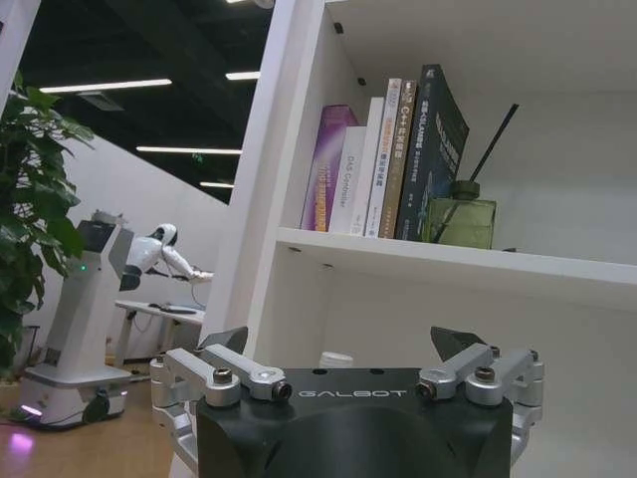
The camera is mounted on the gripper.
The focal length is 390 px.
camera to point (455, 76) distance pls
64.0cm
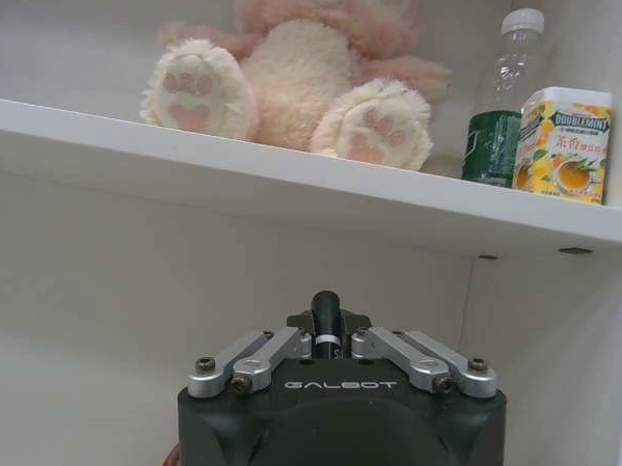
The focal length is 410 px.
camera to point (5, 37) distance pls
47.3cm
